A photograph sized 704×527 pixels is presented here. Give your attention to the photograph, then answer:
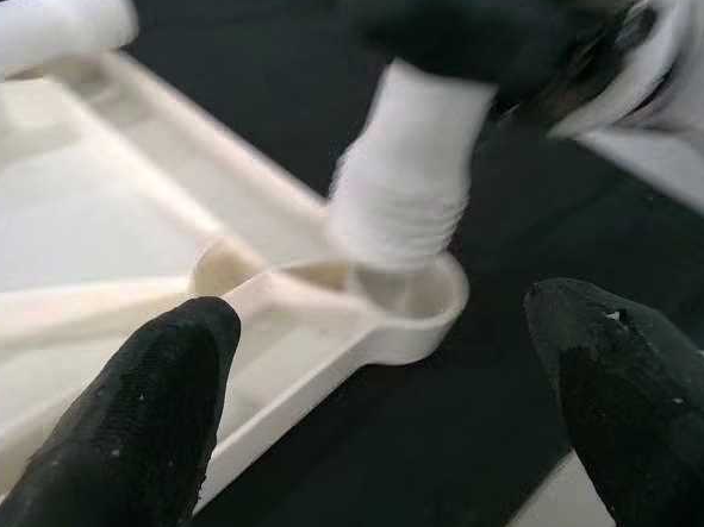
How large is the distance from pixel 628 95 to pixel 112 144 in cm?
26.6

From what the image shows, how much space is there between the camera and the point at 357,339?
0.204 m

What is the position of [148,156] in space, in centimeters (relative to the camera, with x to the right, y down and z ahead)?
(-12.0, -6.3, 28.4)

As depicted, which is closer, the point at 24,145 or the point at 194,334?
the point at 194,334

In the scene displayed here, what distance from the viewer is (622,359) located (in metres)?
0.071

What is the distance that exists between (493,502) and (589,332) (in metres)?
0.145

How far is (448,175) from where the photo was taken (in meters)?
0.178

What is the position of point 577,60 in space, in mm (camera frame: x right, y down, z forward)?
(75, -68, 161)

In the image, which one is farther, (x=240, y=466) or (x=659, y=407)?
(x=240, y=466)

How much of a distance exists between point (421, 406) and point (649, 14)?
0.567ft

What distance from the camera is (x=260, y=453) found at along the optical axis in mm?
186

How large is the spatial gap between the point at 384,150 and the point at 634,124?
0.121 meters

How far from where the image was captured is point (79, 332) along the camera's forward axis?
0.197 metres

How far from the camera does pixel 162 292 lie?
8.13 inches

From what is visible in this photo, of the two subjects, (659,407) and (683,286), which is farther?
(683,286)

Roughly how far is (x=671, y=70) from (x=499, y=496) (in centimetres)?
18.2

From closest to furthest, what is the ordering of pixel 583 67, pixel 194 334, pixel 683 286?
pixel 194 334 → pixel 583 67 → pixel 683 286

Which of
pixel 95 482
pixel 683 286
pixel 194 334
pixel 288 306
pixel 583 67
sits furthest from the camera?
pixel 683 286

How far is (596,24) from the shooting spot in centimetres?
15.5

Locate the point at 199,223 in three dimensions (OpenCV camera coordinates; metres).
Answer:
(-0.078, -0.021, 0.249)

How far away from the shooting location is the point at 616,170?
0.382m

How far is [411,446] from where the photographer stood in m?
0.203

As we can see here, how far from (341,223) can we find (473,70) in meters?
0.078
